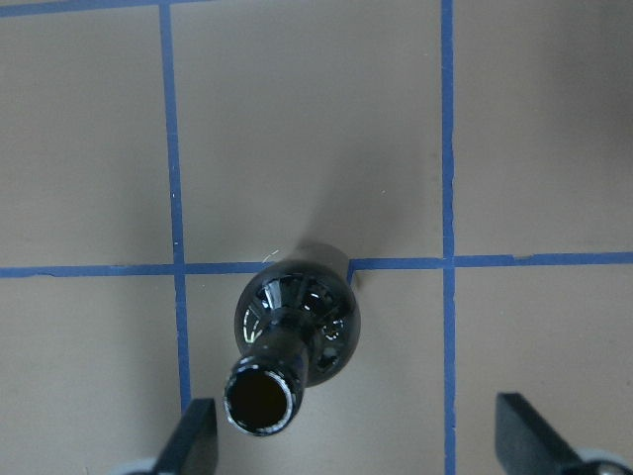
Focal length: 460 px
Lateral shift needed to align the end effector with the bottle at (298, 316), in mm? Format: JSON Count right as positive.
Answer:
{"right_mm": -23}
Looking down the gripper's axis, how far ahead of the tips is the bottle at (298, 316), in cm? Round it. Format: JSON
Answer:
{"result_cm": 7}
